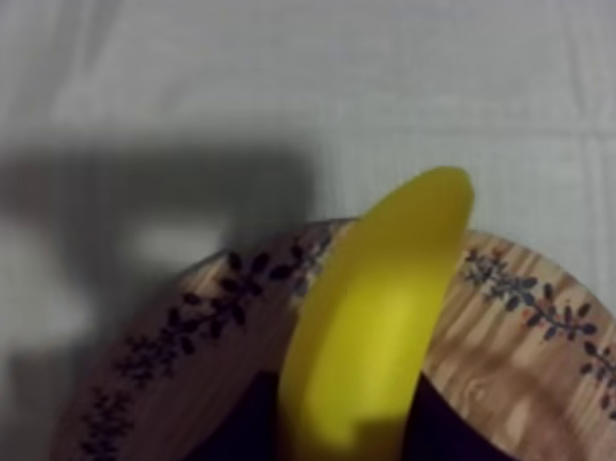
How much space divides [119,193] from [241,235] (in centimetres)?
6.5

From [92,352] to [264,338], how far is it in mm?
86

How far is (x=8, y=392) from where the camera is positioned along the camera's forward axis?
224mm

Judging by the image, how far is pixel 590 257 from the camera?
27.1 centimetres

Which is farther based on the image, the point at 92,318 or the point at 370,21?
the point at 370,21

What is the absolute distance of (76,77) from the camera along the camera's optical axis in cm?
24.4

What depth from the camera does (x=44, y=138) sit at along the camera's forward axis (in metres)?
0.24

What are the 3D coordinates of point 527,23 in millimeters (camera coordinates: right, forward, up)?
(136, 282, 130)

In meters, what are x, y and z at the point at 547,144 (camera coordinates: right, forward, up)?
(0.140, 0.275, 0.051)

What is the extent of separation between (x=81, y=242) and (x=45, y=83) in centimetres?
8.9

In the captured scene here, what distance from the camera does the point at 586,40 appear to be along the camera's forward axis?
0.28 metres

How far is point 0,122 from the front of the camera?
0.774 ft

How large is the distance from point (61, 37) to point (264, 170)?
137mm

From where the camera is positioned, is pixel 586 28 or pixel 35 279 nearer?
pixel 35 279

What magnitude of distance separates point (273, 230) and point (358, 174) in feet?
0.17

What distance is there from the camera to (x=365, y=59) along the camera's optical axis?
0.27 metres

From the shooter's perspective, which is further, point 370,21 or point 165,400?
point 370,21

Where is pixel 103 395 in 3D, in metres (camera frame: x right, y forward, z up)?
(-0.099, 0.224, -0.079)

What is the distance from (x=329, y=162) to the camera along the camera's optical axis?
0.845 feet

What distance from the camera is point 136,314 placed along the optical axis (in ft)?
0.77

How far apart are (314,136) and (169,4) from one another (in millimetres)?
110
